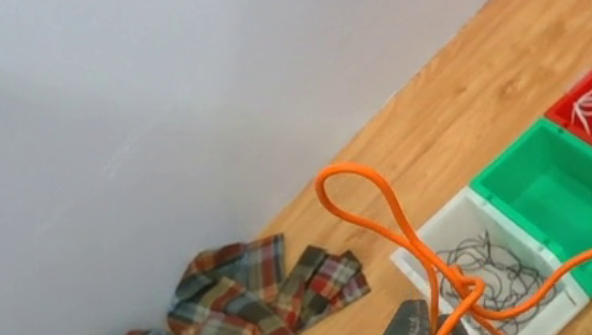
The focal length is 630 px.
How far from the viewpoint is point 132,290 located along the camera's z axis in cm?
84.9

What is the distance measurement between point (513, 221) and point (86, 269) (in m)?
0.50

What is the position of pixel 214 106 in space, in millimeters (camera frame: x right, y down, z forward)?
(-92, -70, 802)

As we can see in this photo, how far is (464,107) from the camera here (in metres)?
0.87

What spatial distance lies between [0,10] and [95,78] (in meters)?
0.10

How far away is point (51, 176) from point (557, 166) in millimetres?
563

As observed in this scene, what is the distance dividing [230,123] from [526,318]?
428mm

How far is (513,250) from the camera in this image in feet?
2.19

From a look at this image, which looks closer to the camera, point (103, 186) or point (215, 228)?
point (103, 186)

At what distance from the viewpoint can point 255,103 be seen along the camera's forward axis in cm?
82.9

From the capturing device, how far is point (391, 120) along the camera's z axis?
3.033 ft

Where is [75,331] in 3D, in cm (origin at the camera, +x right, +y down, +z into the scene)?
(-26.5, 20.3, 82.8)

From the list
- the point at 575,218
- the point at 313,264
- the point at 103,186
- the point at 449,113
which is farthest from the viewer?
the point at 449,113

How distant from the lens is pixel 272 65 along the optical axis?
821 millimetres

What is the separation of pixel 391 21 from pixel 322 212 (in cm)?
28.0

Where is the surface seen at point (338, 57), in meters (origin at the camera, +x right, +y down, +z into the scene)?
(0.060, -0.144, 0.868)

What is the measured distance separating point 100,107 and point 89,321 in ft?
0.91

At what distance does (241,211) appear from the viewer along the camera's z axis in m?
0.89

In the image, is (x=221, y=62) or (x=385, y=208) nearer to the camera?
(x=221, y=62)

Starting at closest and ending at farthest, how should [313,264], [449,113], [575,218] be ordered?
[575,218], [313,264], [449,113]

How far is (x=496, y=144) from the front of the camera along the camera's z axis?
0.81 meters

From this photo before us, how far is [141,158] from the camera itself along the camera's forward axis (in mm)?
781

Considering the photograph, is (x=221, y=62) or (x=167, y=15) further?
(x=221, y=62)
